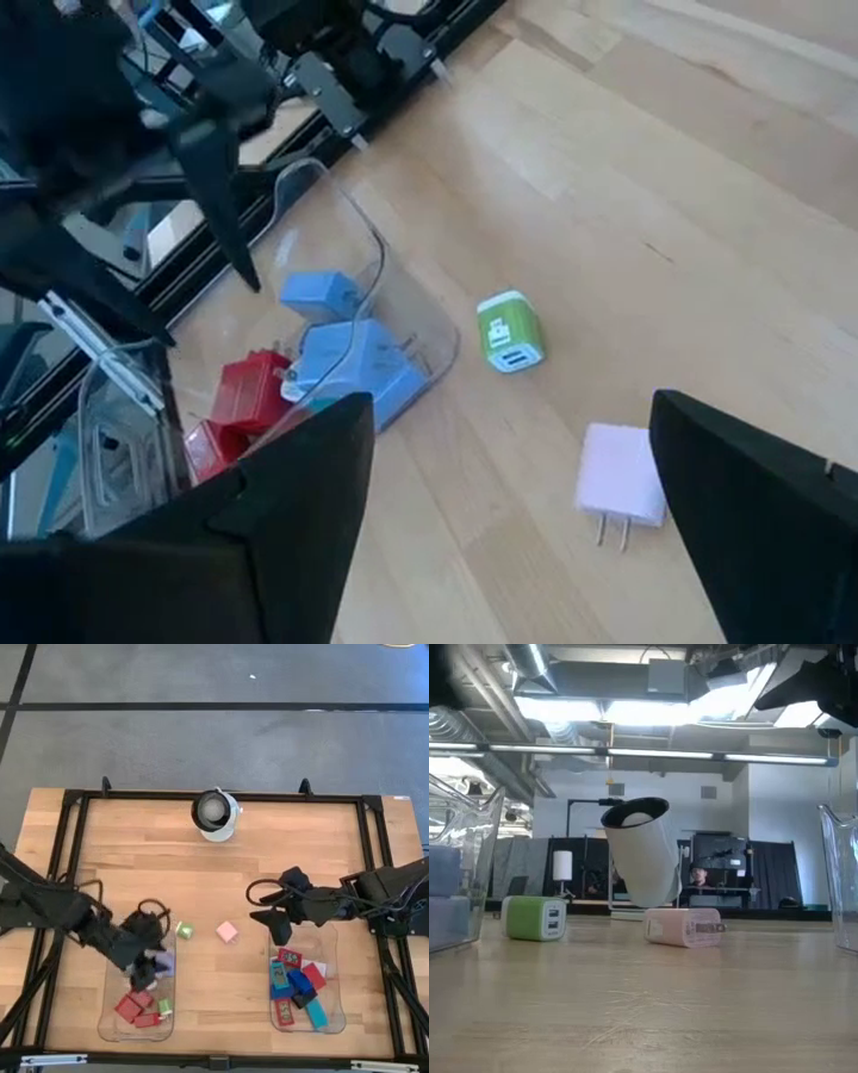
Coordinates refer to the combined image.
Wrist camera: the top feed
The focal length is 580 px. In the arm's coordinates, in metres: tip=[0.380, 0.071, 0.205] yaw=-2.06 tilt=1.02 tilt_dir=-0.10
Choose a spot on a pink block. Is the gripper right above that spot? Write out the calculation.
Pink block: at (622, 478)
Going straight down, the gripper lands at: (731, 570)
Offset right in the image: about -0.038 m
Offset up in the image: about 0.042 m
Image right, in the arm's axes = (cos(yaw), sin(yaw)) = (cos(-2.06), sin(-2.06)) = (-0.470, -0.883)
Image up, in the arm's axes = (-sin(yaw), cos(yaw)) = (0.883, -0.470)
Move = offset right * image right + offset up * image up = -0.038 * (-0.470, -0.883) + 0.042 * (0.883, -0.470) = (0.055, 0.014) m
New position = tip + move = (0.380, 0.071) + (0.055, 0.014) = (0.435, 0.085) m
Distance to move = sqrt(0.055^2 + 0.014^2) = 0.057 m
Lined up (within 0.02 m)? 0.057 >= 0.02, so no
